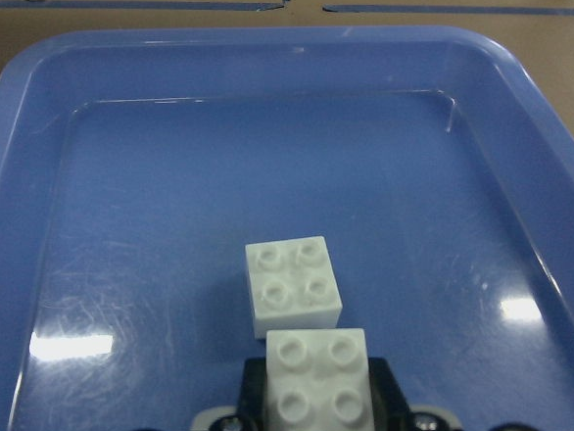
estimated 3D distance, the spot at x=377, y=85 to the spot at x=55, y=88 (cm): 17.6
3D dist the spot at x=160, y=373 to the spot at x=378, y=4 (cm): 29.8
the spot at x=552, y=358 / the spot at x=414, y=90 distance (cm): 16.4
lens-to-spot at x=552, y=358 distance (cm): 17.7
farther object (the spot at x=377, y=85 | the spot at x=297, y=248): spot at x=377, y=85
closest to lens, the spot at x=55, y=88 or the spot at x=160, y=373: spot at x=160, y=373
